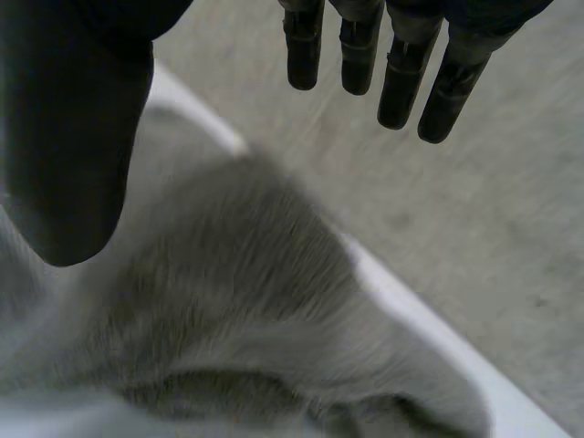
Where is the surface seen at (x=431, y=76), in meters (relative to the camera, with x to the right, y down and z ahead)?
(0.195, -0.191, 0.489)

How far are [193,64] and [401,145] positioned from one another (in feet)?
1.382

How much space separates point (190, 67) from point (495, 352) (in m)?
0.695

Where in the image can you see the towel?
(238,319)

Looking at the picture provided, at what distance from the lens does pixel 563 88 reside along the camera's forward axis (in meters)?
0.426

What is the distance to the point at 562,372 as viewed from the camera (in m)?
0.458

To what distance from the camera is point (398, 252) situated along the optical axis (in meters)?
0.539

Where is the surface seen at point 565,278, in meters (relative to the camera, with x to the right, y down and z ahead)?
(0.346, 0.079, 0.446)

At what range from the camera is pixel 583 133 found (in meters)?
0.422

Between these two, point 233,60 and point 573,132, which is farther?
point 233,60

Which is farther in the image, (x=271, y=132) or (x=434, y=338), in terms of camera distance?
(x=271, y=132)

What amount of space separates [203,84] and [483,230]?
21.07 inches

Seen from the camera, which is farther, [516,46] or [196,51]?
[196,51]

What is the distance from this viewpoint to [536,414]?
0.445 meters

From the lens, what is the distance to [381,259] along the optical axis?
21.69 inches

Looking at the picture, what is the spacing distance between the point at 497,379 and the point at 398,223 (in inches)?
9.46

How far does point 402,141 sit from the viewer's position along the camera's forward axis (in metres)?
0.519

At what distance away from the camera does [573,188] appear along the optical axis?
1.417 feet
